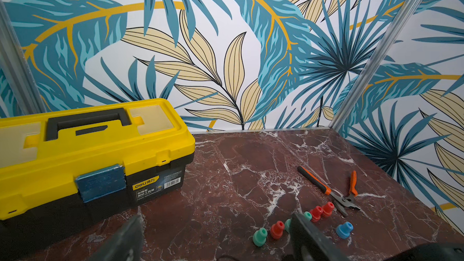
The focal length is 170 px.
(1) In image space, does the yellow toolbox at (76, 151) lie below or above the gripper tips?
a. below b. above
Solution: b
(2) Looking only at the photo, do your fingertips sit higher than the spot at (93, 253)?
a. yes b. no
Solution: a
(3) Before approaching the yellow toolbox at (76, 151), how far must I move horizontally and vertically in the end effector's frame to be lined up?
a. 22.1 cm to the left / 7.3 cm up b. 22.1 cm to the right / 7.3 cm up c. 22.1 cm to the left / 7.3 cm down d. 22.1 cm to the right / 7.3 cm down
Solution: c
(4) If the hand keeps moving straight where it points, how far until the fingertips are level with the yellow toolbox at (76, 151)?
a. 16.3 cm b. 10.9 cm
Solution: a
